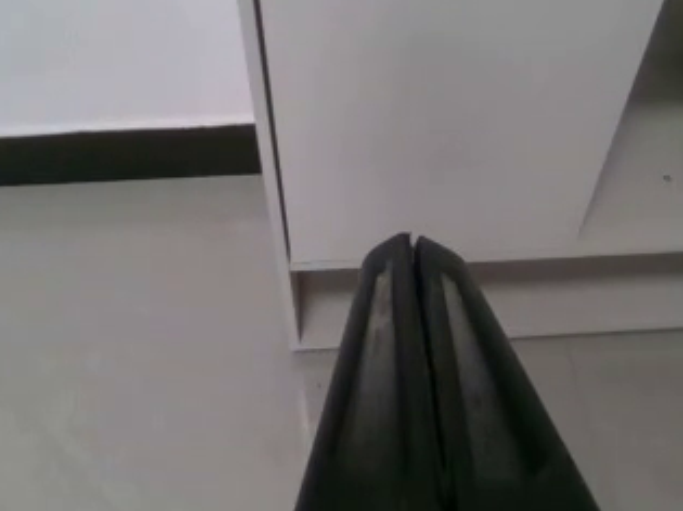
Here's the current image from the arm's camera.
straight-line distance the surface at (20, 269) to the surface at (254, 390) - 265 millimeters
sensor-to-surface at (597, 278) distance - 667 millimeters
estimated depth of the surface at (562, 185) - 490 millimeters
